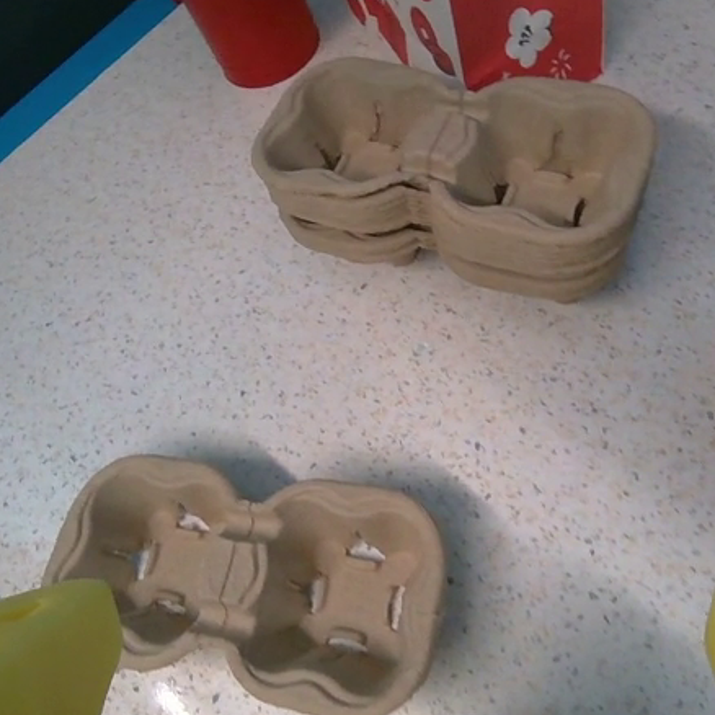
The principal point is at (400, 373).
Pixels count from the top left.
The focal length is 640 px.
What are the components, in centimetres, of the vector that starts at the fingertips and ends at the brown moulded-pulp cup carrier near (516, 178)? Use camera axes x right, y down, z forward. (6.5, -14.6, 27.0)
